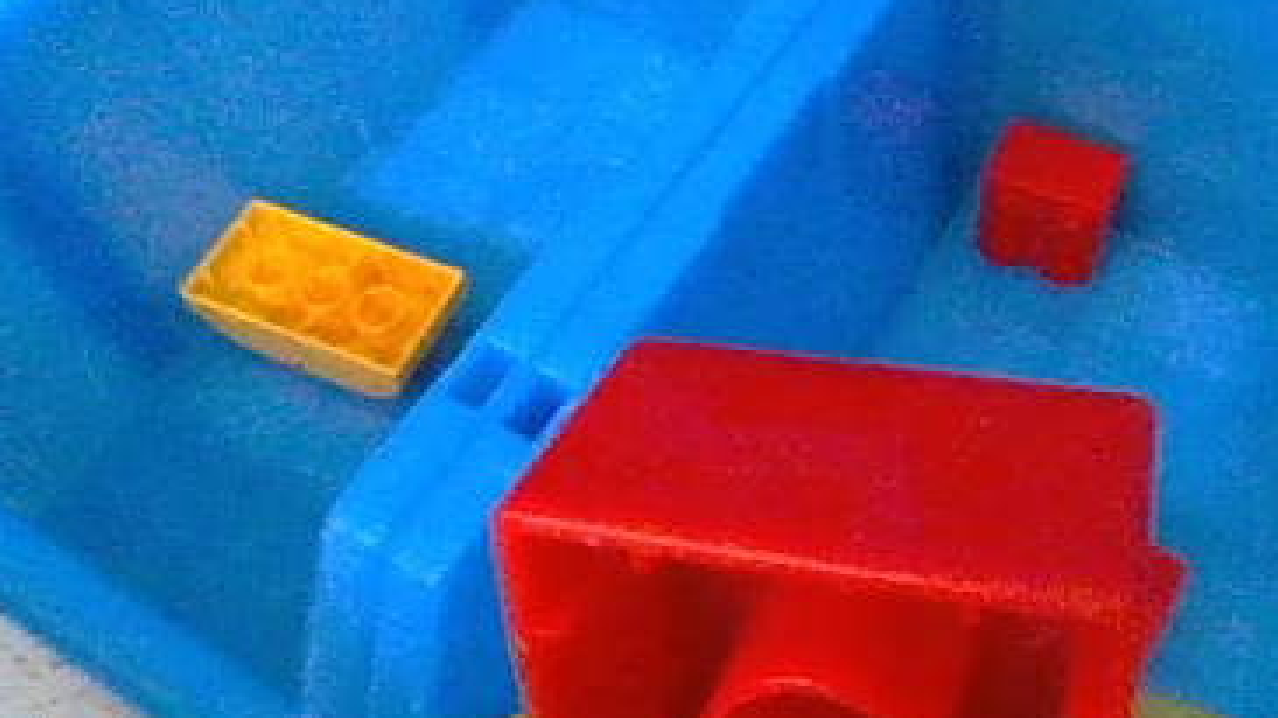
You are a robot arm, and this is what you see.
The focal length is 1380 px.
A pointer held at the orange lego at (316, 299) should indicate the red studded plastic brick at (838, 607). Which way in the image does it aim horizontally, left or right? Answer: right
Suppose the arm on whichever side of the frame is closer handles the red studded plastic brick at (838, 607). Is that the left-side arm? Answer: no
